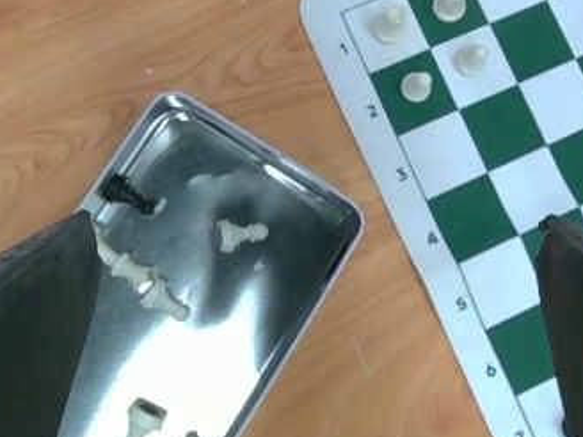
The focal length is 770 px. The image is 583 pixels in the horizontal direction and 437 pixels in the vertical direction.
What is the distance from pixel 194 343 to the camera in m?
0.40

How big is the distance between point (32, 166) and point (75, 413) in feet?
0.41

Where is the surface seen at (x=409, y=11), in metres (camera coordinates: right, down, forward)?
(0.065, -0.114, 0.412)

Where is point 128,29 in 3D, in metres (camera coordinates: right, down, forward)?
(-0.086, -0.101, 0.405)

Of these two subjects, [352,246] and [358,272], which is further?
[358,272]

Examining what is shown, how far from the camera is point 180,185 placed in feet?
1.31

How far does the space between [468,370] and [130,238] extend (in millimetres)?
185

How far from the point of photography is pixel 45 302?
0.12m

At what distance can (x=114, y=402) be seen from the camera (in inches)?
15.40

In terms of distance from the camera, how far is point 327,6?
41.0 centimetres

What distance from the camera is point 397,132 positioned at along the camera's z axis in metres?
0.41

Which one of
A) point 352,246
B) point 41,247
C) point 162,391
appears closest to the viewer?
point 41,247

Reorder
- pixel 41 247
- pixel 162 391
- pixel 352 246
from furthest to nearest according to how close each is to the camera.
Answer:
pixel 162 391
pixel 352 246
pixel 41 247

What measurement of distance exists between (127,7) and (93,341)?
0.570 feet

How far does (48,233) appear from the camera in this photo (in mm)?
132

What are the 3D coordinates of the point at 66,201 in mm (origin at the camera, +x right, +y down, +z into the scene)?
(-114, -9, 398)

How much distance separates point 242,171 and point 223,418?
12.4cm

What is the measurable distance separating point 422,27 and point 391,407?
201 mm

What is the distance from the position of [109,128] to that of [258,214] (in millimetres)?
89

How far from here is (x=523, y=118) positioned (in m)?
0.41

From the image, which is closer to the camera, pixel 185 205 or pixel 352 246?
pixel 352 246

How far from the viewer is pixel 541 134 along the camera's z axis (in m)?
0.41

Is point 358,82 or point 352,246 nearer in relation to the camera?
point 352,246
